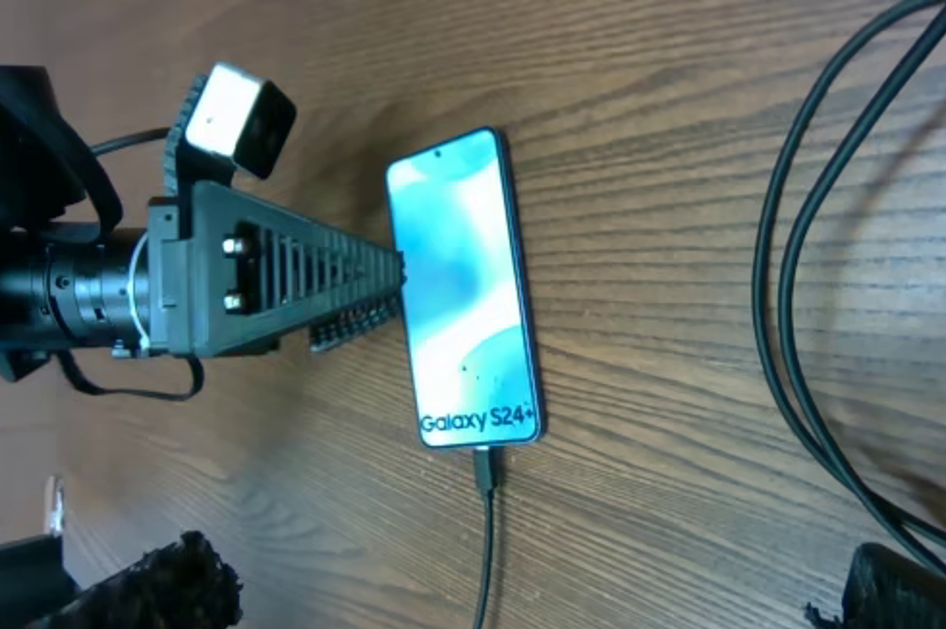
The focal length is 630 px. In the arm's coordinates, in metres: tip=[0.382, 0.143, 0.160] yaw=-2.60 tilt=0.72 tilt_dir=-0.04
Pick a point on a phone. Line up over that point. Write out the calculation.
Phone: pixel (448, 184)
Going straight down, the gripper lands at: (804, 427)
Gap right in the picture ≈ -0.184 m
Gap up in the picture ≈ 0.105 m
Picture right, in the arm's axes = (cos(yaw), sin(yaw)) = (cos(-2.60), sin(-2.60)) = (-0.857, -0.516)
Picture up, in the arm's axes = (-sin(yaw), cos(yaw)) = (0.516, -0.857)
Move = gap right * picture right + gap up * picture up = -0.184 * (-0.857, -0.516) + 0.105 * (0.516, -0.857) = (0.212, 0.005) m
New position = tip + move = (0.382, 0.143) + (0.212, 0.005) = (0.594, 0.148) m
Length of the move = sqrt(0.212^2 + 0.005^2) = 0.212 m
Already lined up (within 0.02 m)? 0.212 >= 0.02, so no
